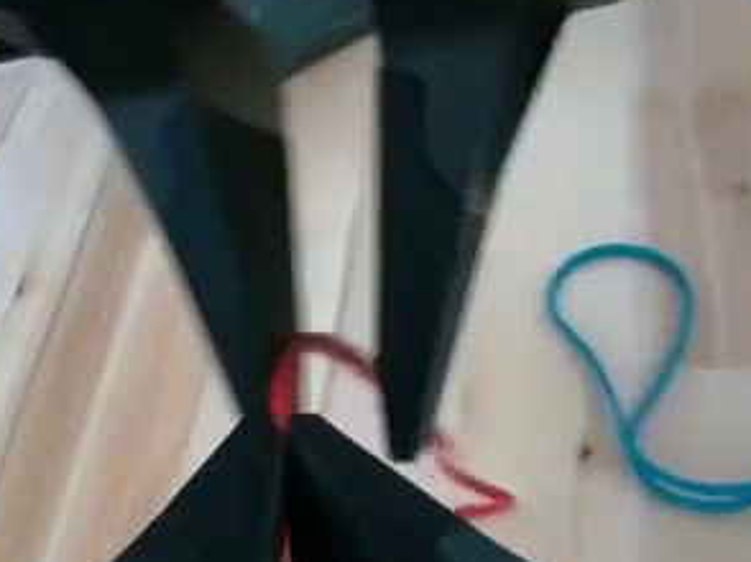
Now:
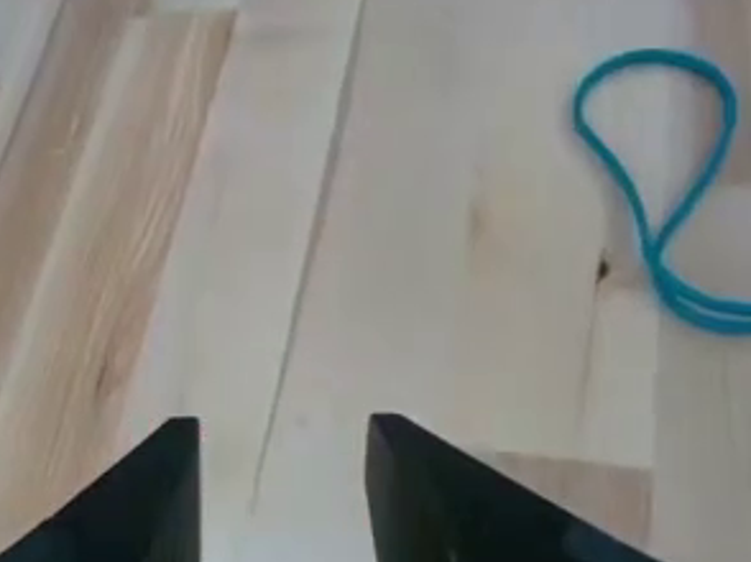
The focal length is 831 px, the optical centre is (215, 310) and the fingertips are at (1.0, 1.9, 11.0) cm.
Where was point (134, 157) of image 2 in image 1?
[158, 352]
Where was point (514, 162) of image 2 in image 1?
[498, 351]
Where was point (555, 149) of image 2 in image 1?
[534, 338]
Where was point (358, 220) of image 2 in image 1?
[361, 409]
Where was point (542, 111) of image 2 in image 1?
[521, 303]
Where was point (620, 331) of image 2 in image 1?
[603, 511]
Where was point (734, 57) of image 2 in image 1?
[688, 249]
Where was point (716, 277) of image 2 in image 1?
[688, 459]
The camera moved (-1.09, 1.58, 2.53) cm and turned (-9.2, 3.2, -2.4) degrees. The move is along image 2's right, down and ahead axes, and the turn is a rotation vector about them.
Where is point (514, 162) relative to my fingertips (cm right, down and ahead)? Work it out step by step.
Match in image 1: (498, 351)
Lens distortion: small
Corrected for the turn = (498, 351) rotated by (9.2, -3.2, 2.4) degrees = (449, 228)
Shift in y = 228 - 162 = 66 px
Pixels from centre = 228 - 310 = -82 px
Depth = (focal length * move down - pixels from centre * move ahead) / shift = (831 * 1.58 - (-82) * 2.53) / 66 = (1312.98 - (-207.46)) / 66 = 1520.44 / 66 = 23.0 cm
Right of the camera = (x - centre x) * depth / focal length = (514 - 215) * 23.0 / 831 = 8.3 cm
Down from the camera = (y - centre y) * depth / focal length = (162 - 310) * 23.0 / 831 = -4.1 cm
Offset = (right, down, depth) - fingertips = (8.3, -4.1, 23.0) - (1.0, 1.9, 11.0) = (7.3, -6.0, 12.0) cm
Would closing now pinch that exact spot? no
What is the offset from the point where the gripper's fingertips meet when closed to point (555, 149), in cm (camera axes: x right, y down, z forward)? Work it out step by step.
Match in image 1: (534, 338)
Lens distortion: small
Corrected for the turn = (534, 338) rotated by (9.2, -3.2, 2.4) degrees = (485, 217)
Shift in x = 485 - 555 = -70 px
Pixels from centre = 485 - 215 = 270 px
Depth = (focal length * move right - pixels from centre * move ahead) / shift = (831 * (-1.09) - 270 * 2.53) / (-70) = (-905.79 - 683.1) / (-70) = -1588.89 / (-70) = 22.7 cm
Right of the camera = (x - centre x) * depth / focal length = (555 - 215) * 22.7 / 831 = 9.3 cm
Down from the camera = (y - centre y) * depth / focal length = (149 - 310) * 22.7 / 831 = -4.4 cm
Offset = (right, down, depth) - fingertips = (9.3, -4.4, 22.7) - (1.0, 1.9, 11.0) = (8.3, -6.3, 11.7) cm
Would closing now pinch that exact spot? no
